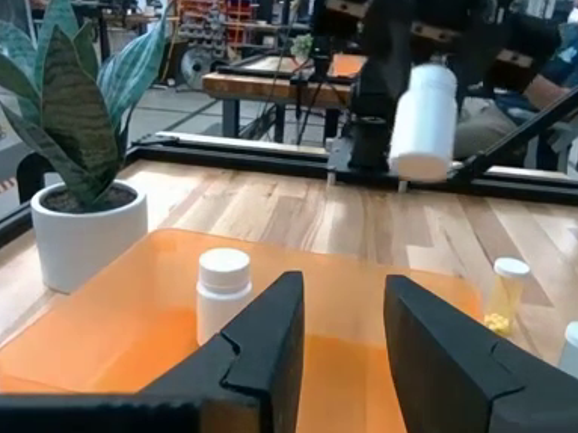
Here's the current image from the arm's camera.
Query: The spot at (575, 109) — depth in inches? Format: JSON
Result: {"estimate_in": 27.1}
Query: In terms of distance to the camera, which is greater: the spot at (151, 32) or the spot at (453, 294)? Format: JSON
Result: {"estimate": "spot at (151, 32)"}
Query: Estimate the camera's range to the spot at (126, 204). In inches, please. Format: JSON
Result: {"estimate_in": 17.6}
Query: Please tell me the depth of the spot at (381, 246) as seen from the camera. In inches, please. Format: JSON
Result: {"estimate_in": 21.8}
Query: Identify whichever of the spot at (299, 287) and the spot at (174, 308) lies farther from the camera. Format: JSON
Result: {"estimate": "spot at (174, 308)"}
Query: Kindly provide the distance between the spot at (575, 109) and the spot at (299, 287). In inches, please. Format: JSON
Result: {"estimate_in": 29.1}
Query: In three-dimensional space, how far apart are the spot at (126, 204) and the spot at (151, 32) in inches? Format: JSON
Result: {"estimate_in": 6.0}
